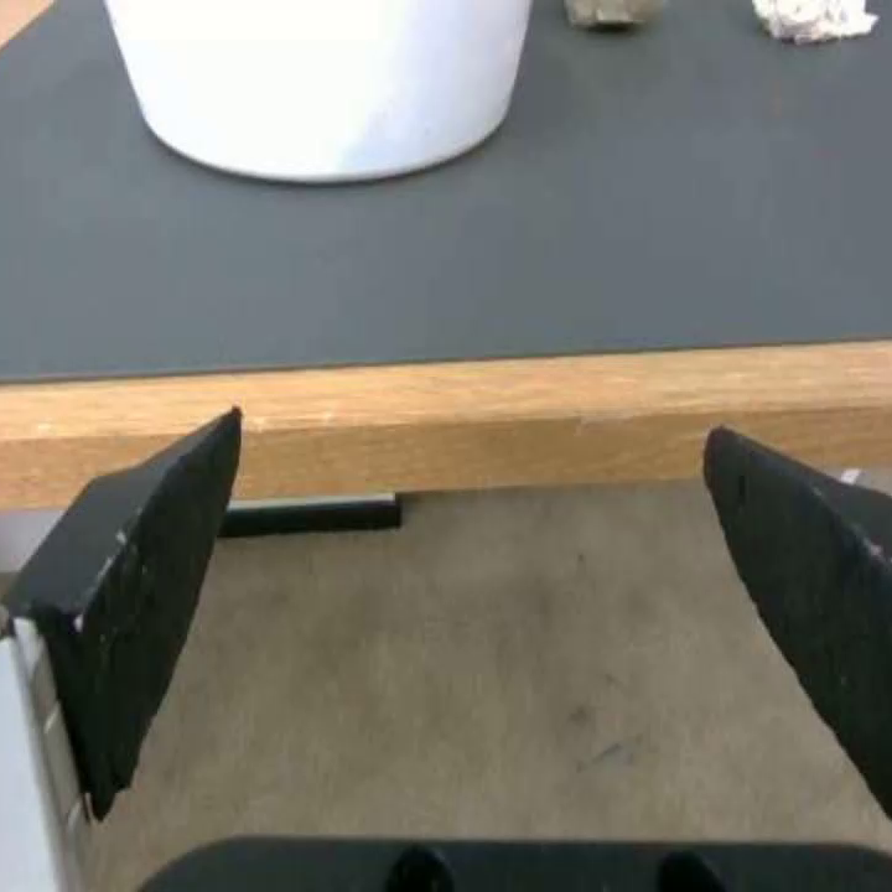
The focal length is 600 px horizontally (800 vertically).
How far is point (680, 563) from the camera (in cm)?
106.6
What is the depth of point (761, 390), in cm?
18.3
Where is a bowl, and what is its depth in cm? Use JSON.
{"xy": [327, 86], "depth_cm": 22.3}
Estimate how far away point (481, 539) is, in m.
1.106
